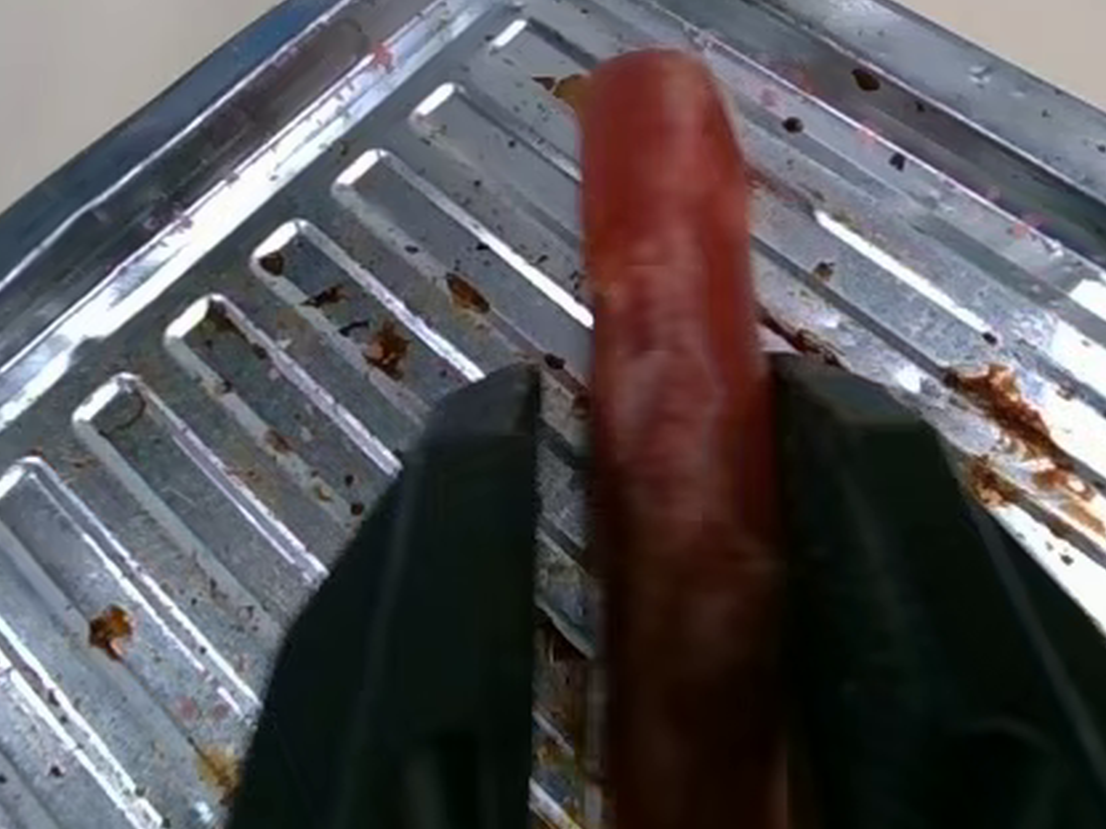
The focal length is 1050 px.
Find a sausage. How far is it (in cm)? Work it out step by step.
Position in the image: (684, 479)
Edge pixels: (593, 502), (774, 496)
Span in the image = √((774 - 593)² + (502 - 496)²) = 181 px
Actual span ≈ 1.5 cm
Distance from the camera = focal length × actual span / span in the image = 1050 × 1.5 / 181 = 8.7 cm
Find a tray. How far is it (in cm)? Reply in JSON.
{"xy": [65, 482], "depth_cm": 11.1}
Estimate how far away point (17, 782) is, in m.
0.10
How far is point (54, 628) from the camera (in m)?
0.10
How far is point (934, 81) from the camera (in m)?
0.12
